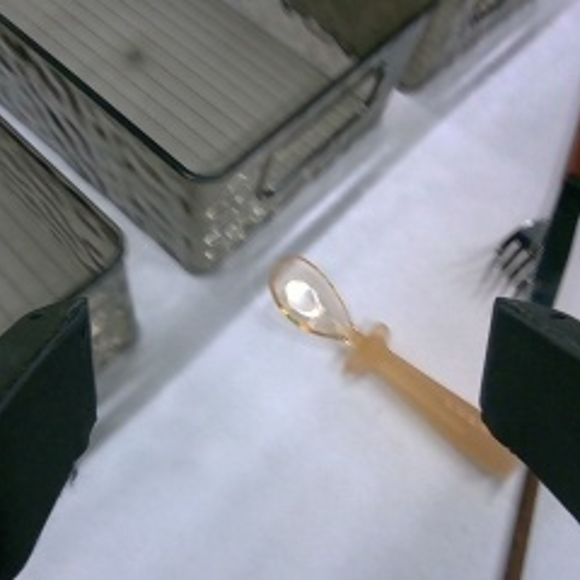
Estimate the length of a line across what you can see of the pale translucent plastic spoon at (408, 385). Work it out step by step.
Actual size ≈ 13.4 cm
Opposite edges: (274, 269), (508, 471)
Apparent size = √((508 - 274)² + (471 - 269)²) = 309 px
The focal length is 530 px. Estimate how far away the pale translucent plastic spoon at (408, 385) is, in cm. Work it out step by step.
Depth = focal length × actual size / apparent size = 530 × 13.4 / 309 = 23.0 cm
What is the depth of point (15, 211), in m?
0.25
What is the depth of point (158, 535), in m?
0.20
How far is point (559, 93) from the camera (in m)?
0.32
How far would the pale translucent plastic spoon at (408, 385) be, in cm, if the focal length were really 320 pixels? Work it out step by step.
Depth = focal length × actual size / apparent size = 320 × 13.4 / 309 = 13.9 cm
